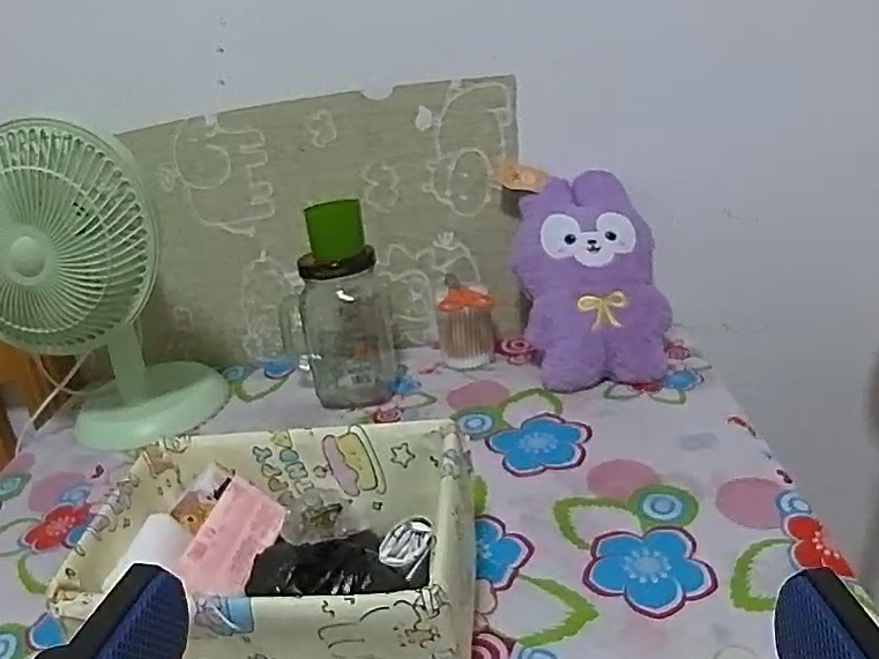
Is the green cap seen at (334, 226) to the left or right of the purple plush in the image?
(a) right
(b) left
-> (b) left
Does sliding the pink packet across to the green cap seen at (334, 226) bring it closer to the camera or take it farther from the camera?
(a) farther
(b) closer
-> (a) farther
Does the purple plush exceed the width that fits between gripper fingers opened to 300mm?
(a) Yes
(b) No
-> (b) No
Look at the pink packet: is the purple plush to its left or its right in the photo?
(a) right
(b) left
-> (a) right
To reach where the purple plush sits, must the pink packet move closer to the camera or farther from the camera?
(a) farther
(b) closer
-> (a) farther
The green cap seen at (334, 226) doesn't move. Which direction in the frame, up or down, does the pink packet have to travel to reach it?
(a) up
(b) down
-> (a) up
